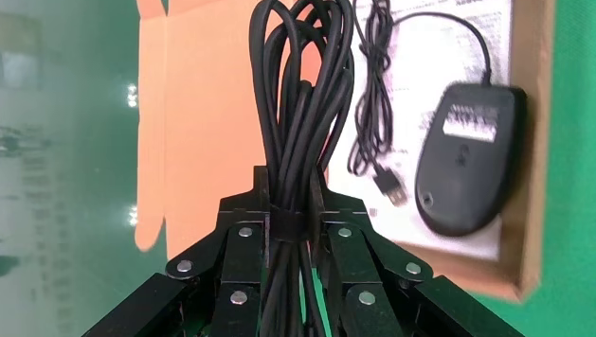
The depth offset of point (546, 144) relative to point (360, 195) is -8.5 cm.
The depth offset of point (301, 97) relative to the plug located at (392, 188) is -17.7 cm.
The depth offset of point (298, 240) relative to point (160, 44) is -30.7 cm.
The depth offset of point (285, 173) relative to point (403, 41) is -16.3 cm.
